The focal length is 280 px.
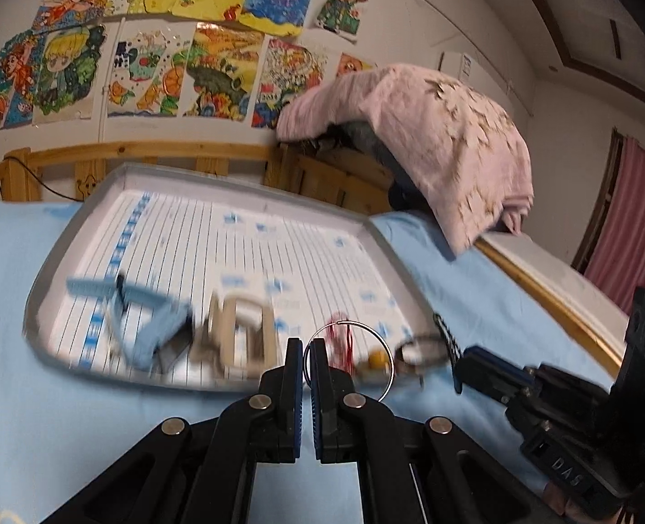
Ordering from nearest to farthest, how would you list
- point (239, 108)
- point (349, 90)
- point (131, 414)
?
point (131, 414) < point (349, 90) < point (239, 108)

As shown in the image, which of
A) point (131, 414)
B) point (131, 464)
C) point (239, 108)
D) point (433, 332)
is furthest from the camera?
point (239, 108)

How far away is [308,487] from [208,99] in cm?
105.1

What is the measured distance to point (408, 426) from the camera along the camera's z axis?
0.230 feet

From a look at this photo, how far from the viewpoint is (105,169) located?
0.691m

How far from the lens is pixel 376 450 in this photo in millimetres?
57

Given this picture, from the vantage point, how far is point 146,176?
27.7 centimetres

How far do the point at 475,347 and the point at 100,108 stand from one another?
3.596ft

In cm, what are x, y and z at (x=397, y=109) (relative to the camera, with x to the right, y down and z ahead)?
(15.9, -31.6, 50.3)

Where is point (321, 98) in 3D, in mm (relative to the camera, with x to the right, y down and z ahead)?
(5, -489, 734)

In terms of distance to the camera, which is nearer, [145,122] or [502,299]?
[502,299]

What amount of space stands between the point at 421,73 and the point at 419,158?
23.2 centimetres

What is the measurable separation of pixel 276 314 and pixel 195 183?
0.651ft

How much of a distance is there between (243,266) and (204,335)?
0.099 meters

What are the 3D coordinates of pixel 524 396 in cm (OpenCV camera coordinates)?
(10.8, 6.8, 10.5)

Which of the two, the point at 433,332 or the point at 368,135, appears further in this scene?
the point at 368,135

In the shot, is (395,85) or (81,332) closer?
(81,332)

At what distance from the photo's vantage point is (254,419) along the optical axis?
0.069 m

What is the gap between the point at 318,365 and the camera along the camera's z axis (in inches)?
3.83

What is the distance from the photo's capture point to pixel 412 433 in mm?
68

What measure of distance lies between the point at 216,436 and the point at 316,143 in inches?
33.58

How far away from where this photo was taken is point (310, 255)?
31.9 centimetres

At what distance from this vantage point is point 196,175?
305mm
